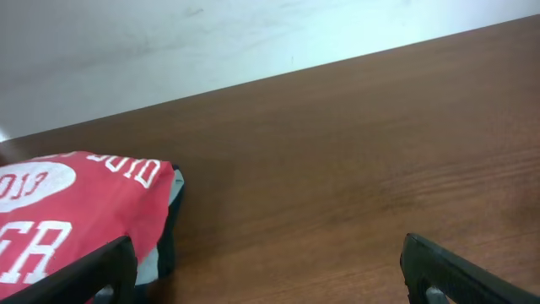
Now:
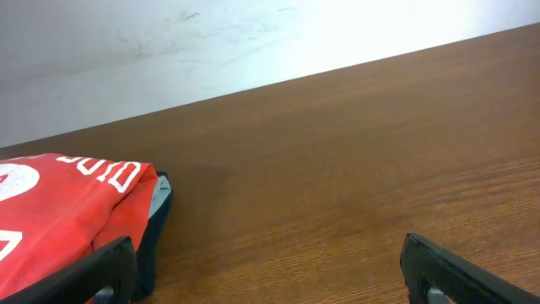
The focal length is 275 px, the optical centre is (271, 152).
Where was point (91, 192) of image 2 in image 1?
[121, 188]
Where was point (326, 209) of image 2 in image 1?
[322, 199]
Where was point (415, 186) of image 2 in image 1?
[401, 179]
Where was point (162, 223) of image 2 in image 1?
[177, 211]
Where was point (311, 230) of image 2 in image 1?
[308, 218]
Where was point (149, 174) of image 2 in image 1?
[168, 170]
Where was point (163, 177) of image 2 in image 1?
[177, 171]
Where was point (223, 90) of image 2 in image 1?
[226, 82]
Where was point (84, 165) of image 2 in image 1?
[111, 163]
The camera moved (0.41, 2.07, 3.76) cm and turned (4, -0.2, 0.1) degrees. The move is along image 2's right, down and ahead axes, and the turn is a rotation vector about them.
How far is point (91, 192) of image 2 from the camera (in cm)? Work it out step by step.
In image 1: (121, 188)
Lens distortion: small
Without the rotation = (121, 188) rotated by (-4, 0.2, -0.1) degrees = (121, 208)
Disparity in x = 121 − 91 = 30 px
Pixels from centre = 121 − 271 = -150 px
Depth = (focal length × move right − pixels from centre × move ahead) ÷ disparity = (275 × 0.41 − (-150) × 3.76) ÷ 30 = (112.75 − (-564)) ÷ 30 = 676.75 ÷ 30 = 22.6 cm
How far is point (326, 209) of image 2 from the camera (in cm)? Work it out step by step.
In image 1: (322, 199)
Lens distortion: small
Without the rotation = (322, 199) rotated by (-4, 0.2, -0.1) degrees = (324, 219)
Disparity in y = 219 − 209 = 10 px
Pixels from centre = 219 − 152 = 67 px
Depth = (focal length × move down − pixels from centre × move ahead) ÷ disparity = (275 × 2.07 − 67 × 3.76) ÷ 10 = (569.25 − 251.92) ÷ 10 = 317.33 ÷ 10 = 31.7 cm
